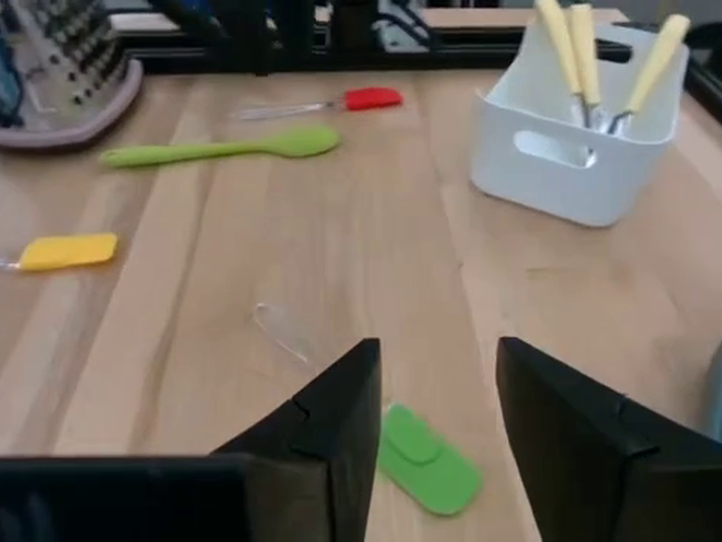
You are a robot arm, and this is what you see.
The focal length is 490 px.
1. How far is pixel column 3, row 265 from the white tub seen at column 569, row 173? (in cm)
roughly 40.3 centimeters
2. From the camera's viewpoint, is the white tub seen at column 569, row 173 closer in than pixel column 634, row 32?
Yes
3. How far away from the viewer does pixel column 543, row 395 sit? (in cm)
It's roughly 7.8 centimeters from the lens.
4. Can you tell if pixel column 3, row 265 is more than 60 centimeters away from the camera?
No
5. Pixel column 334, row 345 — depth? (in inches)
Roughly 11.9 inches from the viewpoint.
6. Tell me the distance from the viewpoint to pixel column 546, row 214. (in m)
Maybe 0.380 meters.
